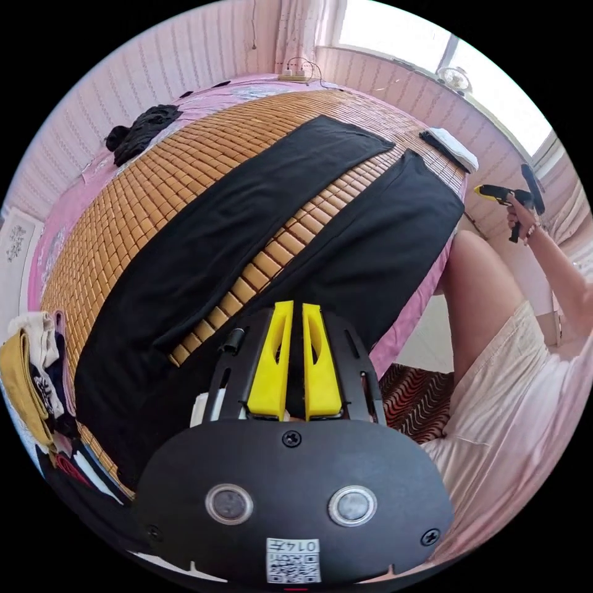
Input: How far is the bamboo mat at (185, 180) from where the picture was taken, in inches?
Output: 10.6 inches
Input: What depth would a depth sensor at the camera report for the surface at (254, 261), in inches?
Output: 9.1 inches
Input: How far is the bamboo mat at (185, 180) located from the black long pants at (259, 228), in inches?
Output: 9.5 inches
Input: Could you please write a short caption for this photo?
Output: A fisheye view from a gripper above a bed where clothing is laid out beside a seated person.
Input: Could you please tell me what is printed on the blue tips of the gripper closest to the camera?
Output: The tips are yellow, not blue, and no print is visible on them.
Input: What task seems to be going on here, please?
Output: Someone seems to be folding clothes on a bed using hand-held grippers.
